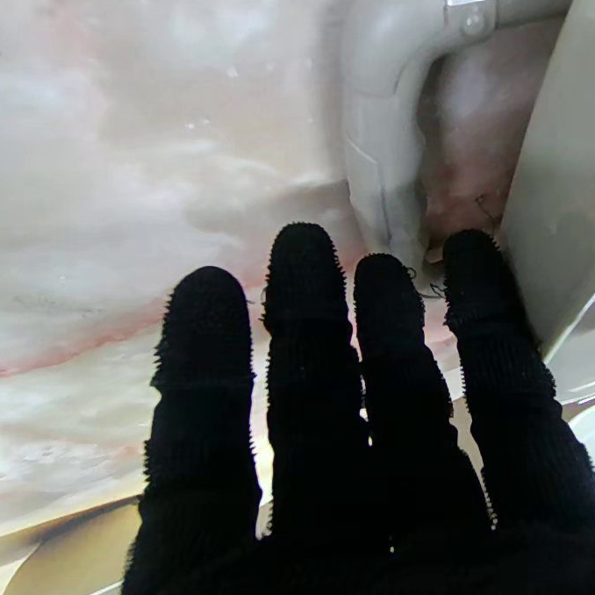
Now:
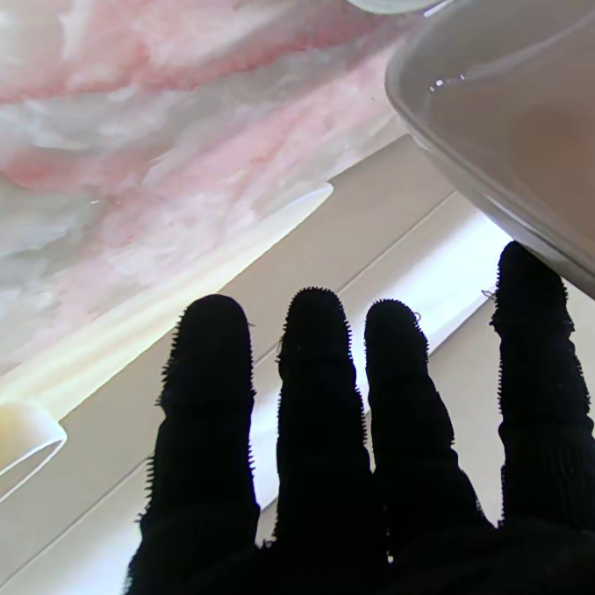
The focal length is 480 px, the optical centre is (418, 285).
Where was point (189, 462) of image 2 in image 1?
on the gripper
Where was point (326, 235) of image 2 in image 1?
hidden
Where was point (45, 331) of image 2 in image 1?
hidden
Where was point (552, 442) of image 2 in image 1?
on the gripper
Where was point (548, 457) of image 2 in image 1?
on the gripper
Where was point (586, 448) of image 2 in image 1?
on the gripper
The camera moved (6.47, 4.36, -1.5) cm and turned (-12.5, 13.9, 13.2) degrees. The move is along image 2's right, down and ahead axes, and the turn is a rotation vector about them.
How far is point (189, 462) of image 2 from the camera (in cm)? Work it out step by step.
In image 1: it moves with the camera, so can't triangulate
Depth by eye ~ 9.0 cm
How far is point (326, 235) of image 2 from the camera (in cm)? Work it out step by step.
In image 1: hidden, so can't triangulate
Depth by eye ~ 38.4 cm
